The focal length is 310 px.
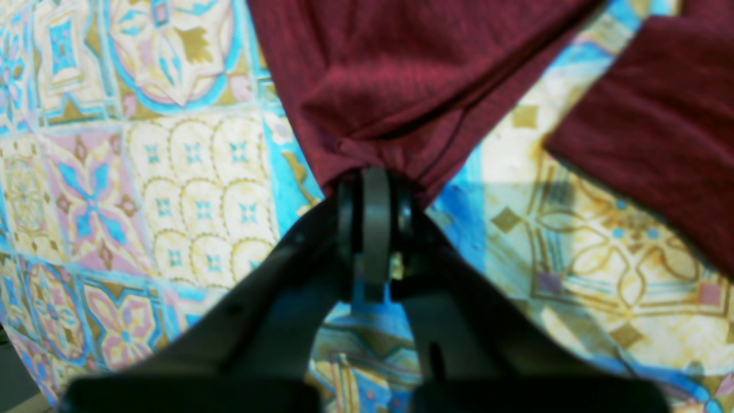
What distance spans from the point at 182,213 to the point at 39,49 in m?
0.137

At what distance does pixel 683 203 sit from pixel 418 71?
0.084m

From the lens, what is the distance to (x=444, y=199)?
0.111 meters

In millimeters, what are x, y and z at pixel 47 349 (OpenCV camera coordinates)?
(-272, 117, 254)

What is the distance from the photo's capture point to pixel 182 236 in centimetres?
16.6

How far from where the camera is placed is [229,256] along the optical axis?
157 mm

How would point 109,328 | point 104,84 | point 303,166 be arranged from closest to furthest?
1. point 303,166
2. point 104,84
3. point 109,328

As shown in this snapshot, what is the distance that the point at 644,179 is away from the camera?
87mm

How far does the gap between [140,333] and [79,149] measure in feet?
0.393

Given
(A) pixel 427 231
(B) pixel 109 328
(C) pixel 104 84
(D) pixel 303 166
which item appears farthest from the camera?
(B) pixel 109 328

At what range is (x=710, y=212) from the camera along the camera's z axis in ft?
0.270

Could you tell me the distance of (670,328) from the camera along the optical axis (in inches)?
3.74

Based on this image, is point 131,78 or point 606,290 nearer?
point 606,290

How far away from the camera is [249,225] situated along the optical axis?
0.485 ft

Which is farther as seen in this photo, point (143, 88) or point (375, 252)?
point (143, 88)

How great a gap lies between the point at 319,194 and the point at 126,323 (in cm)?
17.9

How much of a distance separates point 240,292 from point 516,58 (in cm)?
9.9

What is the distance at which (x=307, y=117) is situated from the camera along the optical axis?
0.118 meters

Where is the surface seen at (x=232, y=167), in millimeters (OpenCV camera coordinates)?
(-65, -20, 144)

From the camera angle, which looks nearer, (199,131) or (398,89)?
(398,89)

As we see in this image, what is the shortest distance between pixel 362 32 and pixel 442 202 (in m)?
0.065

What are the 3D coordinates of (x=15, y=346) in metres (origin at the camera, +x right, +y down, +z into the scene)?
(-0.328, 0.126, 0.277)

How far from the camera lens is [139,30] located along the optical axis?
0.481 ft
